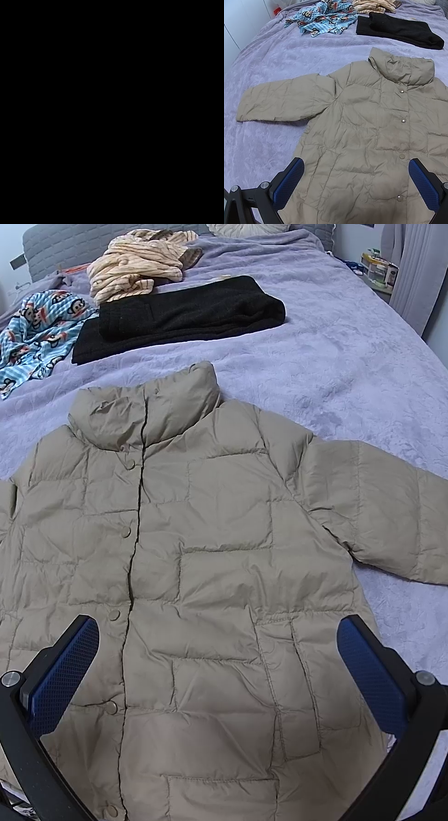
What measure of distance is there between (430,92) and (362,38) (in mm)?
364

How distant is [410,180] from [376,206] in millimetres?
98

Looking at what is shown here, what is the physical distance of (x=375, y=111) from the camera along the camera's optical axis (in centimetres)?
32.3

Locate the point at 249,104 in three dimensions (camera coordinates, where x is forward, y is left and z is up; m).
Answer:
(0.394, 0.336, 0.036)

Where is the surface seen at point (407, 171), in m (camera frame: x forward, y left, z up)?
(0.219, -0.156, -0.132)

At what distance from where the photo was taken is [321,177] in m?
0.258

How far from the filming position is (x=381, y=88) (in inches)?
13.79

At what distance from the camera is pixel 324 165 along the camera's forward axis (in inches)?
10.66

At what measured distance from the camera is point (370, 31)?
0.492 m

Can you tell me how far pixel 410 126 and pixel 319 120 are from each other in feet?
0.800

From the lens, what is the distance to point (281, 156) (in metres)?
0.317

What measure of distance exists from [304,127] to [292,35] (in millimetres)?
571

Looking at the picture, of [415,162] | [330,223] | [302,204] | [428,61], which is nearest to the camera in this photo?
[415,162]

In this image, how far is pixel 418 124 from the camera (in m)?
0.282

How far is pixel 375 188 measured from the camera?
0.710 feet

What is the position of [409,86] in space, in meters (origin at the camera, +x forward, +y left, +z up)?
(0.340, -0.227, 0.087)

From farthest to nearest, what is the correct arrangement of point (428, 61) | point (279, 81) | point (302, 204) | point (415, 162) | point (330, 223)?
1. point (279, 81)
2. point (428, 61)
3. point (302, 204)
4. point (330, 223)
5. point (415, 162)

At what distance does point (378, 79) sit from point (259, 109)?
0.405 m

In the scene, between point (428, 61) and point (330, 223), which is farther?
point (428, 61)

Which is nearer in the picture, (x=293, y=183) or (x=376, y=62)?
(x=293, y=183)

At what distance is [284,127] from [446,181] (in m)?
0.478

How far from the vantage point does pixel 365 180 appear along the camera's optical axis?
23.4 centimetres

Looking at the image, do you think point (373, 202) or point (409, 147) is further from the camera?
point (409, 147)
